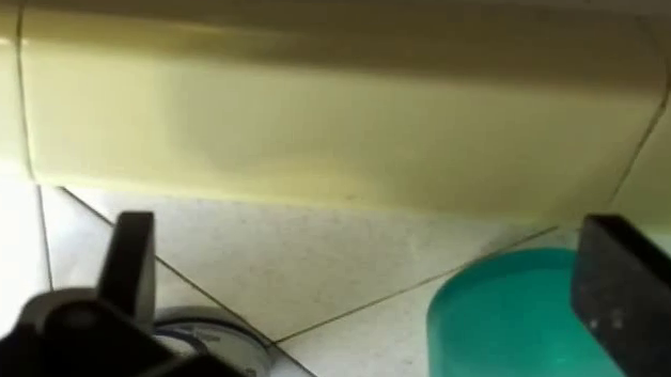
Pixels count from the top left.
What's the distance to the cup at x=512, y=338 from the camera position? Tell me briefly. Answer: The cup at x=512, y=338 sits 0.231 metres from the camera.
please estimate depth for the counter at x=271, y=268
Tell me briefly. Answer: Relative to the camera, the counter at x=271, y=268 sits at a depth of 0.247 metres.
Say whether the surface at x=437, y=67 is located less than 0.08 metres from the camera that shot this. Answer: no
